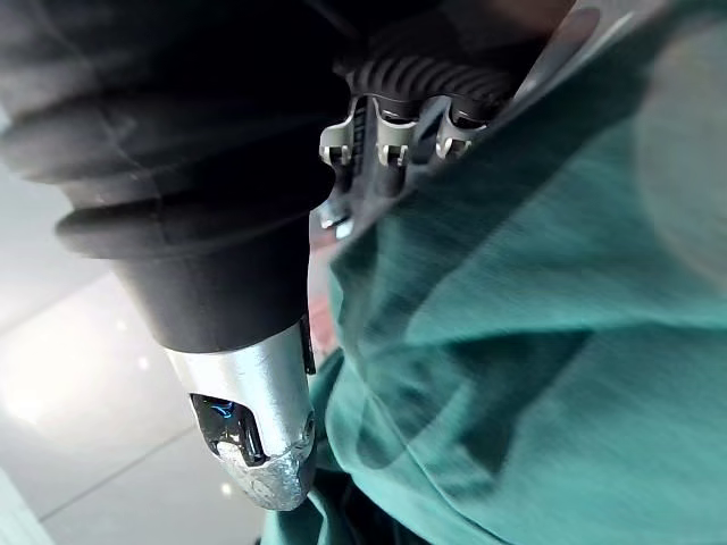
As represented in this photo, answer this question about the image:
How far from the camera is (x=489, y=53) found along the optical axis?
65mm

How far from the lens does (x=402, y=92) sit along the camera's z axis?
2.91 inches

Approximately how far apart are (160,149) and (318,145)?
3.0cm

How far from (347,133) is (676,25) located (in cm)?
9.2

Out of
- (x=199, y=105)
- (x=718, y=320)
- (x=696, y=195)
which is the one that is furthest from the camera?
(x=696, y=195)

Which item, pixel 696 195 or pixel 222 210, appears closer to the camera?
pixel 222 210

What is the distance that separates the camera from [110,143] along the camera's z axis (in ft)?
0.184

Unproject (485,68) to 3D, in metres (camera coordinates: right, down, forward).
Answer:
(0.026, -0.043, 0.069)

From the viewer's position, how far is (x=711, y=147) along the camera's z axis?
0.325ft

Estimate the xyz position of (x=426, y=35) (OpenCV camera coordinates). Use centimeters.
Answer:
(1.3, -4.3, 6.0)

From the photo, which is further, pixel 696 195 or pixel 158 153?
pixel 696 195

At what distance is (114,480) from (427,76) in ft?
3.604

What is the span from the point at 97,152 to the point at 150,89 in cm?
1.8

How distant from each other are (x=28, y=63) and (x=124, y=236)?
0.030m

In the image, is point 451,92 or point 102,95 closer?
point 102,95

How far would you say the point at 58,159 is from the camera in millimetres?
57

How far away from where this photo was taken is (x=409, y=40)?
0.199 ft

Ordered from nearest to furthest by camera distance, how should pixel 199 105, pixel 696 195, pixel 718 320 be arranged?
1. pixel 199 105
2. pixel 718 320
3. pixel 696 195

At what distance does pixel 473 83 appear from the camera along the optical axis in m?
0.073

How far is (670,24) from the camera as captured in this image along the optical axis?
0.076 metres

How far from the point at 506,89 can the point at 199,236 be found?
0.237 feet

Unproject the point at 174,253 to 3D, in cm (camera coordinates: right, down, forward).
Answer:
(-3.7, -0.6, 7.2)

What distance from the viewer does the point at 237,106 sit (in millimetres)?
52
